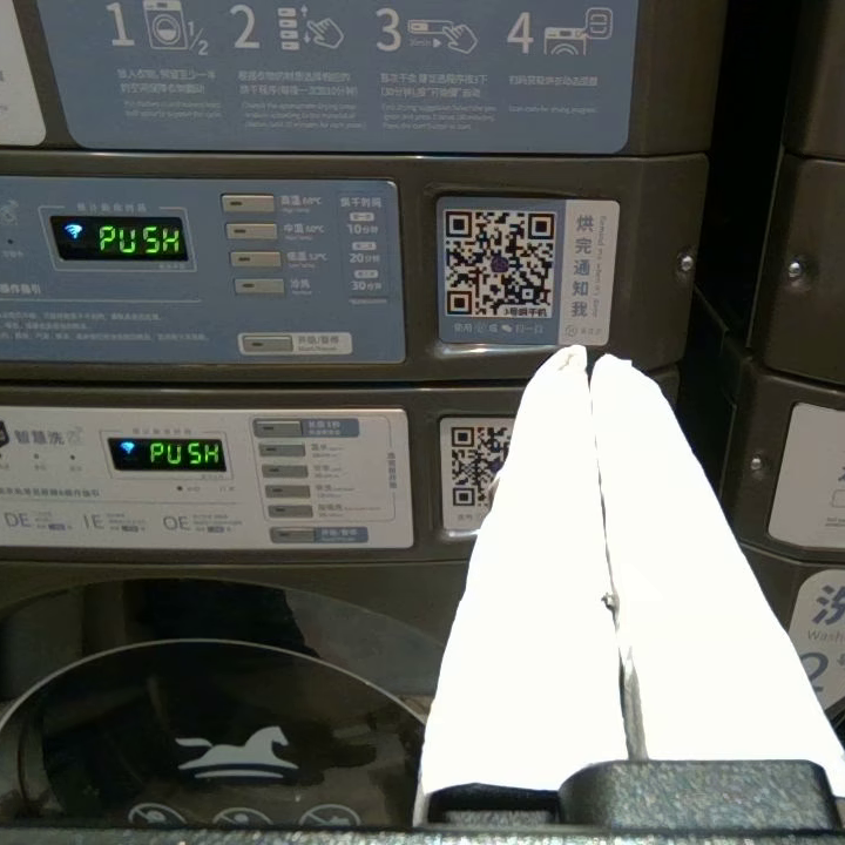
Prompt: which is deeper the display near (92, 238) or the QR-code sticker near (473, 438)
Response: The QR-code sticker.

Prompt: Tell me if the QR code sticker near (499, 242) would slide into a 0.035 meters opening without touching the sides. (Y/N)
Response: N.

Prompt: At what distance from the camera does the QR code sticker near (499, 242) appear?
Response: 0.429 meters.

